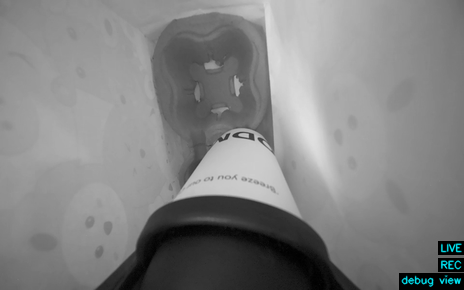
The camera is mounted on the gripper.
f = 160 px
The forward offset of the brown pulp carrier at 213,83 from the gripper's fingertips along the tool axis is 6 in.
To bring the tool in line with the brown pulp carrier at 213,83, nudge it left.
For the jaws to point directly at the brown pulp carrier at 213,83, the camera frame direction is up.
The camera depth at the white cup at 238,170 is 3 in.
